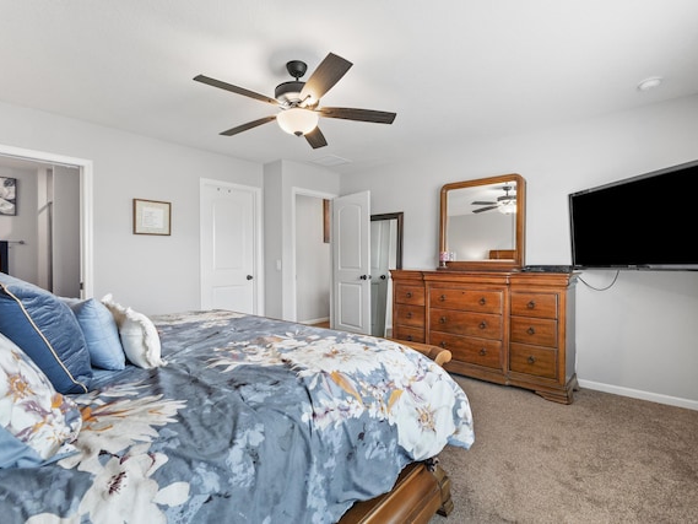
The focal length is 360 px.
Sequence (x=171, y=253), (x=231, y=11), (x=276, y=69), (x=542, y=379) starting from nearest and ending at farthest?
(x=231, y=11)
(x=276, y=69)
(x=542, y=379)
(x=171, y=253)

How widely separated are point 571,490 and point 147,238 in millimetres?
3994

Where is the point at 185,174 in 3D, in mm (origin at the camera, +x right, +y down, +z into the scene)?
(-1847, -985, 4020)

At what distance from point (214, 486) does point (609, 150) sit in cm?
373

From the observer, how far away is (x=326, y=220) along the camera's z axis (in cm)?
648

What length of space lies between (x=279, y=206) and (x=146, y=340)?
10.8 feet

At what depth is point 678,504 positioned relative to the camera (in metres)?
1.67

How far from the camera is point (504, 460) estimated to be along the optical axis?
2.02m

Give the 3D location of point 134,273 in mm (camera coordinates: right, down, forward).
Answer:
(-2192, 113, 3619)

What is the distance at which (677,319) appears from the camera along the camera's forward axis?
282cm

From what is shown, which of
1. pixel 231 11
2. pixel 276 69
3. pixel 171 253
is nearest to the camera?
pixel 231 11

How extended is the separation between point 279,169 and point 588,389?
13.2ft

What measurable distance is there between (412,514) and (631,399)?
8.49 ft

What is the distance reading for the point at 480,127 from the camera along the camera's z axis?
3.45 metres

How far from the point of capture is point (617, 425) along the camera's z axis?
247 centimetres

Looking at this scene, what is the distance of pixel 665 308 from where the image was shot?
2.87m

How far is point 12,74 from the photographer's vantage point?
2438mm

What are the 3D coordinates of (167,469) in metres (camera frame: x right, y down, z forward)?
(-0.40, 0.45, 0.77)

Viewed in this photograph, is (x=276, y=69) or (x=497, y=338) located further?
(x=497, y=338)

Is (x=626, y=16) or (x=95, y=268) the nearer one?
(x=626, y=16)

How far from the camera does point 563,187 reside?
3.33 m

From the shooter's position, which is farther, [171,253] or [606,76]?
[171,253]

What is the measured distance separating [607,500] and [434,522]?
86 centimetres
